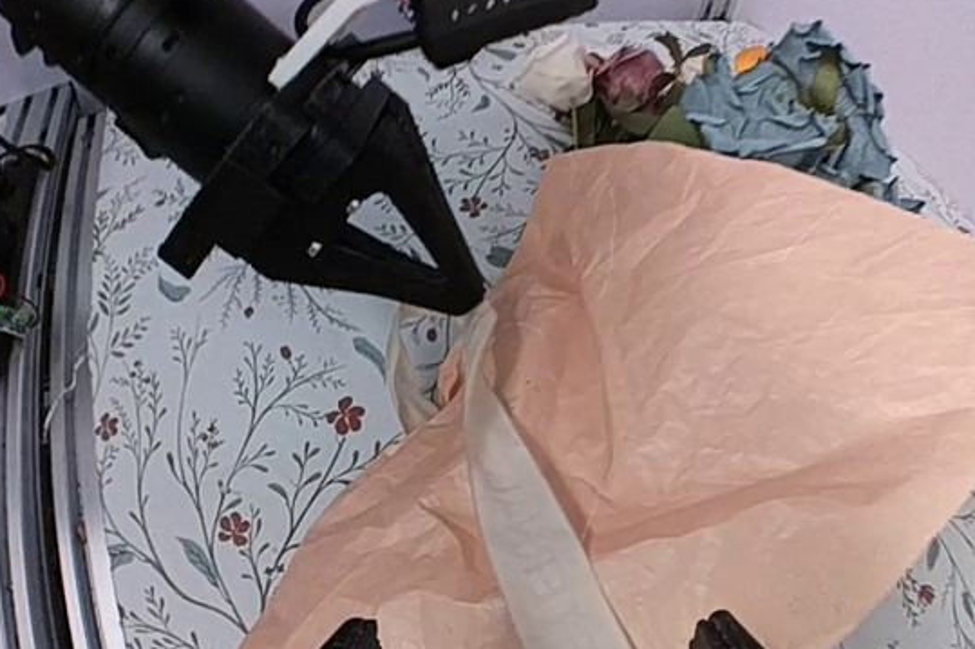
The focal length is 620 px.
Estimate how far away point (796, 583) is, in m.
0.133
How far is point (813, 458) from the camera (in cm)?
15.6
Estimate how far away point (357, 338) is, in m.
0.313
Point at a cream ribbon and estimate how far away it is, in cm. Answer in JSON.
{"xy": [545, 572], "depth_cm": 14.5}
